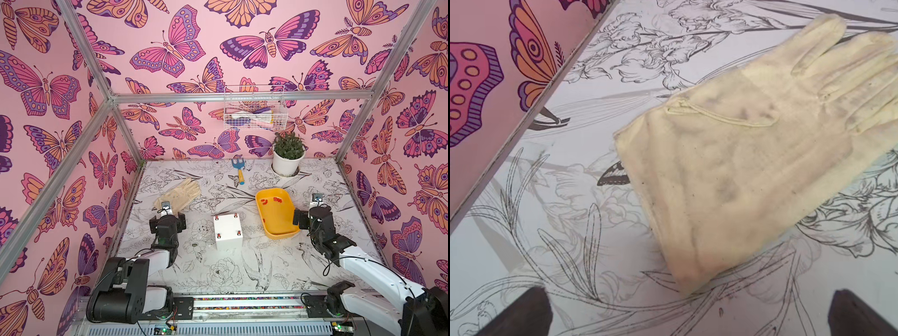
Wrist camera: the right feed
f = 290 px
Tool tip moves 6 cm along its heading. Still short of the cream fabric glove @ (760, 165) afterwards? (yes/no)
Yes

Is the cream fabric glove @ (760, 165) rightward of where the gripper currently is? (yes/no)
Yes

